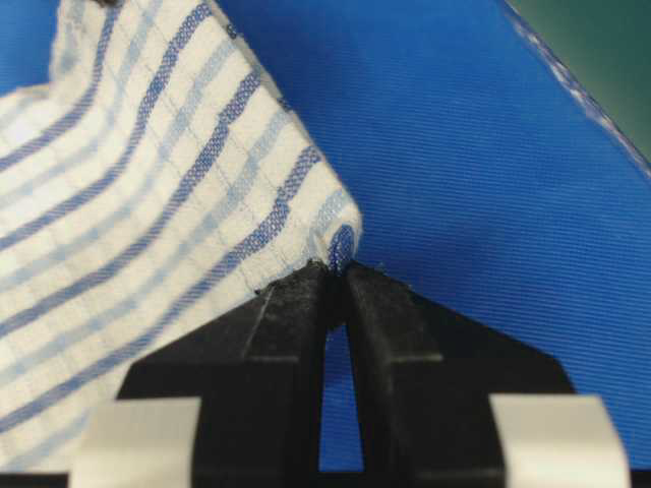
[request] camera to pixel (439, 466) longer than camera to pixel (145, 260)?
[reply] No
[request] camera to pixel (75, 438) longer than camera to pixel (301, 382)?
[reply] Yes
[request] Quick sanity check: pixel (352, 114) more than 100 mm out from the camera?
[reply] Yes
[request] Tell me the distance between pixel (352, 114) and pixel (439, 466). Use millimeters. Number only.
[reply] 174
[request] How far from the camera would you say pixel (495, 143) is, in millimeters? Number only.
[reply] 227
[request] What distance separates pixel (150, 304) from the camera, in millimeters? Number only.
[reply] 215
